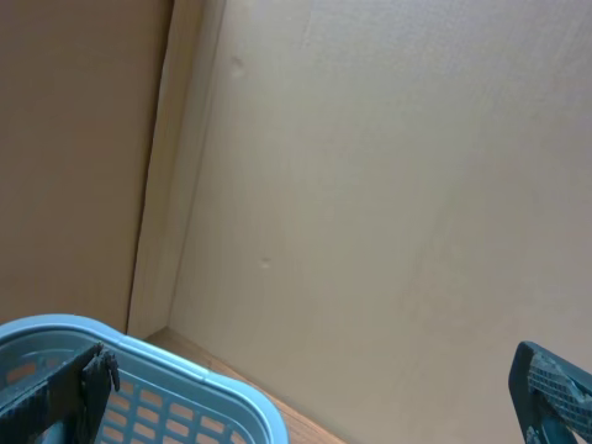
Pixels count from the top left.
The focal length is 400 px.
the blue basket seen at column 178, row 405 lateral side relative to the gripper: Left.
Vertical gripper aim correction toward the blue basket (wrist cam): Down.
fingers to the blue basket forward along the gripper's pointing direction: 22.3 cm.
